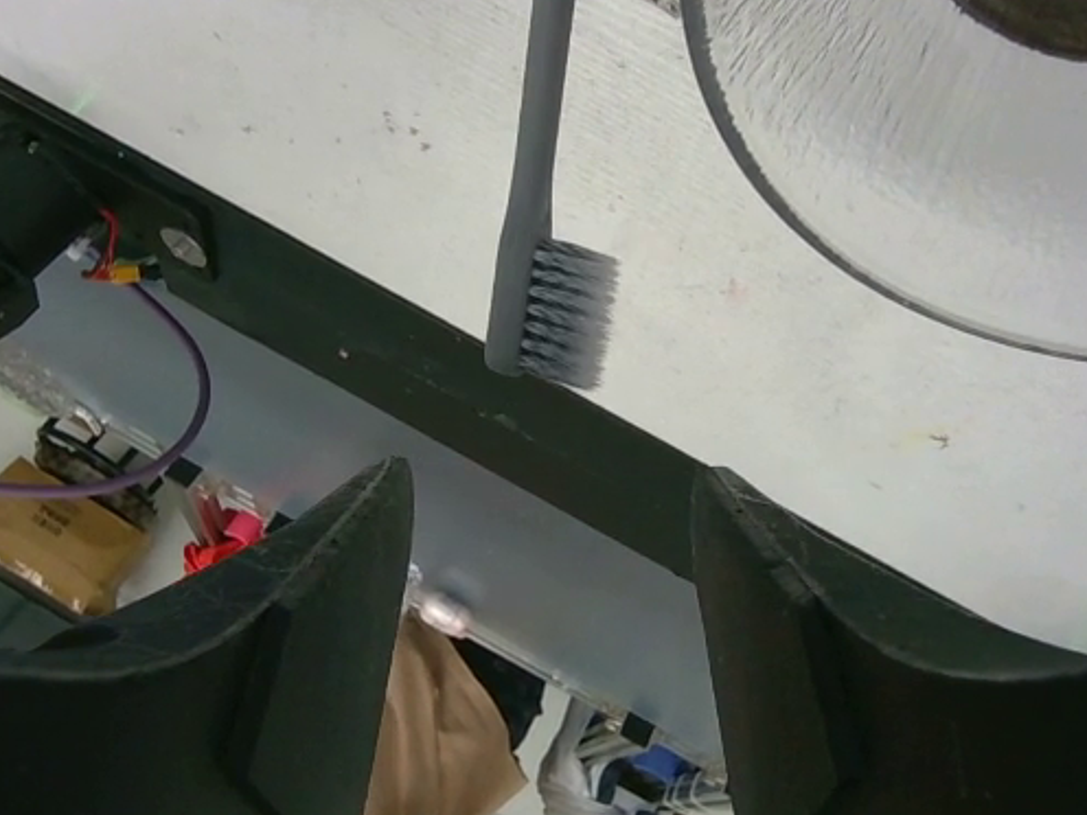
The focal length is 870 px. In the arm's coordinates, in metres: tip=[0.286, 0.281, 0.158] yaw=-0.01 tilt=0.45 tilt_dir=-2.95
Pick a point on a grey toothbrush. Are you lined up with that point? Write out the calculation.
Grey toothbrush: at (553, 288)
Spot straight below the gripper: (801, 17)
Error right in the picture: about -0.003 m
Error up in the picture: about 0.040 m (measured in the arm's xy plane; from this camera angle, the point appears below the landing spot)
Picture right, in the arm's axes = (cos(yaw), sin(yaw)) = (cos(-0.01), sin(-0.01)) = (1.000, -0.010)
Picture up, in the arm's axes = (-sin(yaw), cos(yaw)) = (0.010, 1.000)
Move = error right * picture right + error up * picture up = -0.003 * (1.000, -0.010) + 0.040 * (0.010, 1.000) = (-0.003, 0.040) m
Target = tip + move = (0.286, 0.281) + (-0.003, 0.040) = (0.283, 0.321) m
Distance to move = sqrt((-0.003)^2 + 0.040^2) = 0.040 m
Lined up (within 0.02 m)? 0.040 >= 0.02, so no
